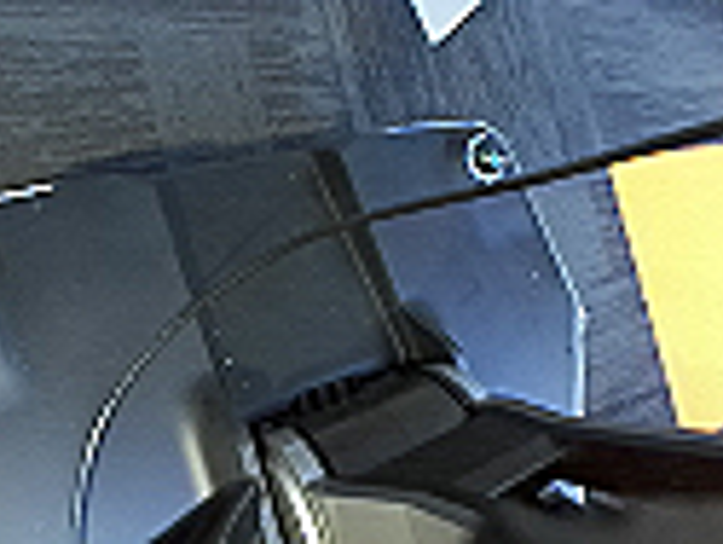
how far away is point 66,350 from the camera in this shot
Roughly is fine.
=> 37 centimeters.
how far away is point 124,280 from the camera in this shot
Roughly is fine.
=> 40 centimeters.
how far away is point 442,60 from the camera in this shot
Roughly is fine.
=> 98 centimeters.
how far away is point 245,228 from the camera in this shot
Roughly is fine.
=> 50 centimeters.
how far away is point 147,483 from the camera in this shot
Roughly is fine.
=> 36 centimeters.
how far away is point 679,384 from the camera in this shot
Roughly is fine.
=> 114 centimeters.
